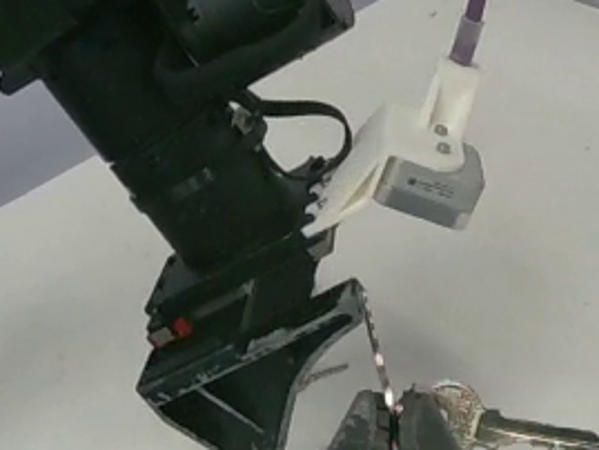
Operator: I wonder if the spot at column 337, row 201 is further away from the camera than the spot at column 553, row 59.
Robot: no
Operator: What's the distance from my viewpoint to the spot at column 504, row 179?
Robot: 66.0 centimeters
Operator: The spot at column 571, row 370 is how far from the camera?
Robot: 50.3 centimeters
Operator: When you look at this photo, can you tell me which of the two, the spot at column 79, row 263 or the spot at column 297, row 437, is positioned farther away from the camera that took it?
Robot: the spot at column 79, row 263
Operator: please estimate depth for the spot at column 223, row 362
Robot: 35.0 centimeters
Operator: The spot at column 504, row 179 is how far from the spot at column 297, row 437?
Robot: 26.9 centimeters
